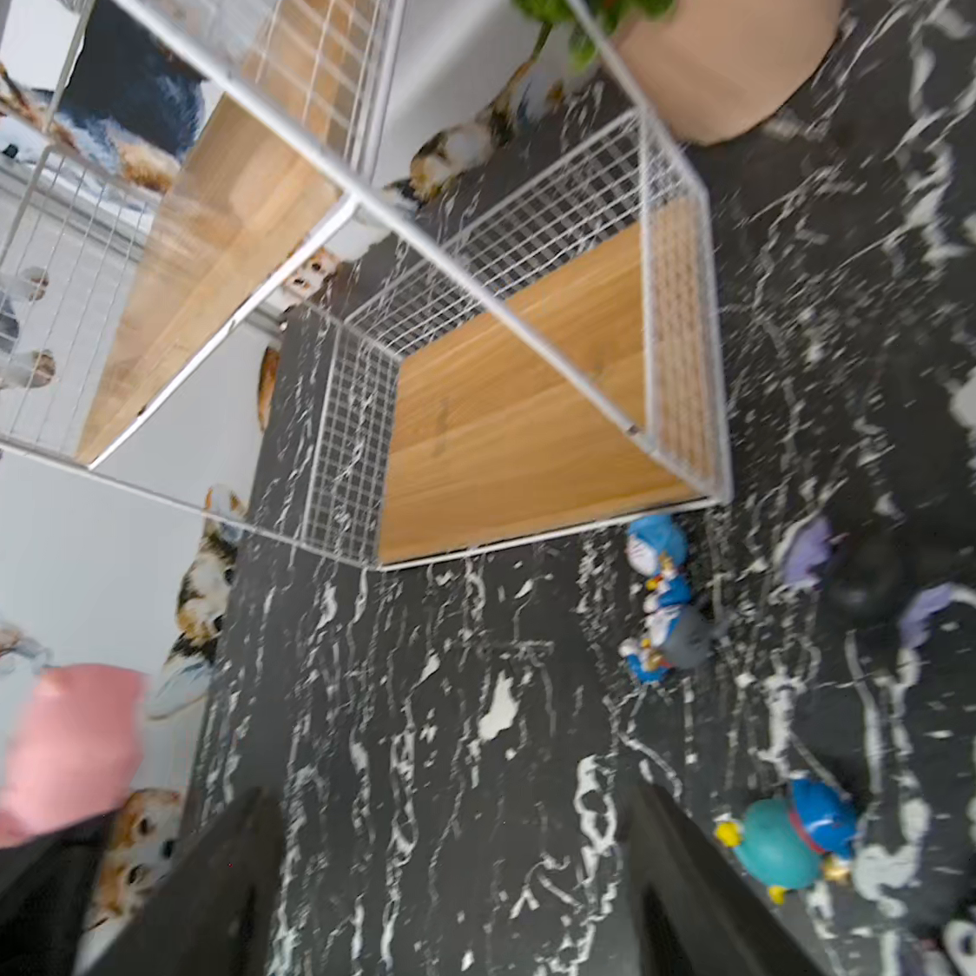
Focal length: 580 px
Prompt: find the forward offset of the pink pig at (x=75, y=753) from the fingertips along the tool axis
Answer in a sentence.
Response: The forward offset of the pink pig at (x=75, y=753) from the gripper's fingertips along the tool axis is 1.3 inches.

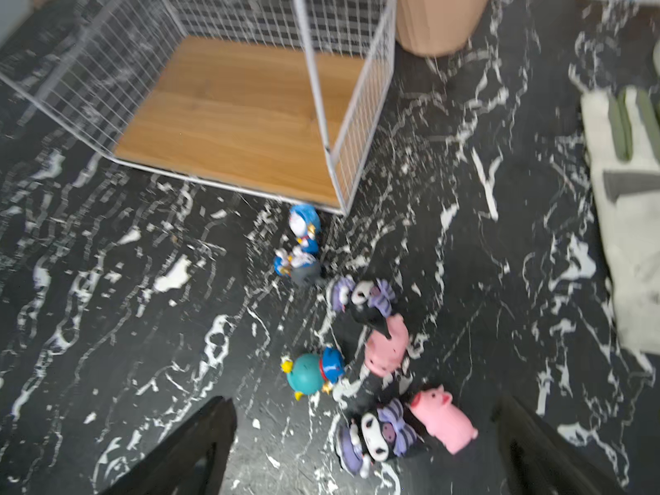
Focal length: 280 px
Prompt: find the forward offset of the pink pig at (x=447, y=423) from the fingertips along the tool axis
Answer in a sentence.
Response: The forward offset of the pink pig at (x=447, y=423) from the gripper's fingertips along the tool axis is 2.6 inches.

